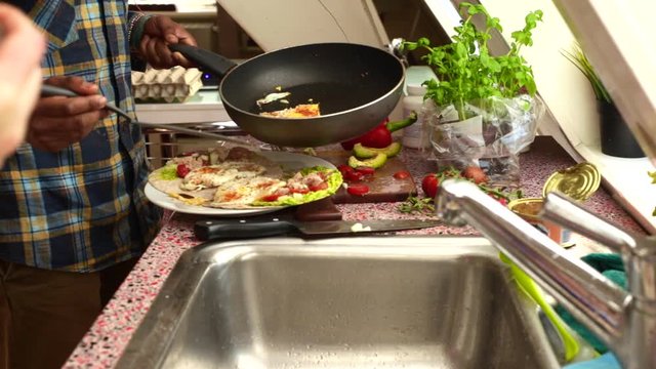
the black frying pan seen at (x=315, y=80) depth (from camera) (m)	1.71
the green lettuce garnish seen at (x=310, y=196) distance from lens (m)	1.51
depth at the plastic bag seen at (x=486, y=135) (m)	1.64
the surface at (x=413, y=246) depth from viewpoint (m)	1.44
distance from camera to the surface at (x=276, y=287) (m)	1.45
